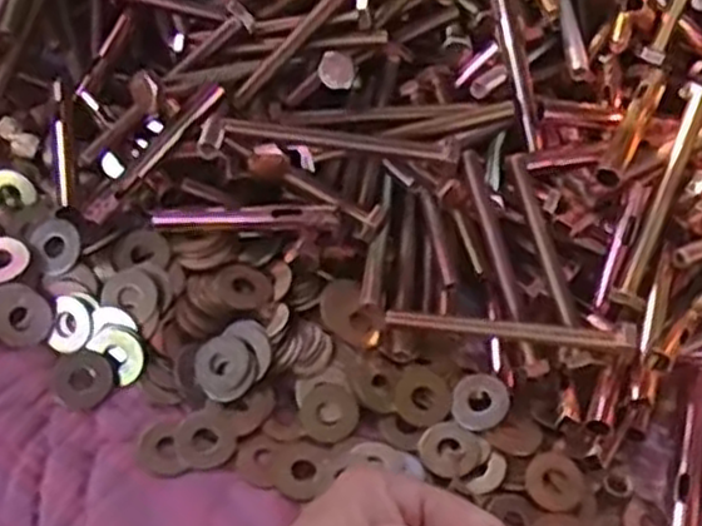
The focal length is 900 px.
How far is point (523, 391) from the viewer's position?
1.320ft

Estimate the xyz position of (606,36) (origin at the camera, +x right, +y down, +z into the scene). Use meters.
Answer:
(0.127, -0.112, 0.451)

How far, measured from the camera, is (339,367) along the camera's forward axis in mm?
388

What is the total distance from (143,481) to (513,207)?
0.674ft

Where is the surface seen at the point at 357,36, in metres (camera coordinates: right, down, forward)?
(0.003, -0.109, 0.438)

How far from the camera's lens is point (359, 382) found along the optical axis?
1.254 feet

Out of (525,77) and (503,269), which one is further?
(525,77)

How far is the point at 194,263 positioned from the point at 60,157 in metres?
0.081

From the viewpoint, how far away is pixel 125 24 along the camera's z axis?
47.9 centimetres

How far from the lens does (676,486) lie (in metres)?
0.374

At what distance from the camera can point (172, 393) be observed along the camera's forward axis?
14.92 inches

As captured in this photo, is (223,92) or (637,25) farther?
(637,25)

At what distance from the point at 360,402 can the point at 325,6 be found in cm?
18.8

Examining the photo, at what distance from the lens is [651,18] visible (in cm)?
44.0

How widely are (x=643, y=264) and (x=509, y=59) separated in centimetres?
11.8

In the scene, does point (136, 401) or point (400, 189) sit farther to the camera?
point (400, 189)

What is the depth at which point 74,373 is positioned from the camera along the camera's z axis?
376 millimetres

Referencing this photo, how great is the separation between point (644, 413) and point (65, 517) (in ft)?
0.802

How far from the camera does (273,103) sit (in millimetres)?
424

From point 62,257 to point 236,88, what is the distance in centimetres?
11.1

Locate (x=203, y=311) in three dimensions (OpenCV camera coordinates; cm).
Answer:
(-6.4, 2.1, 39.1)
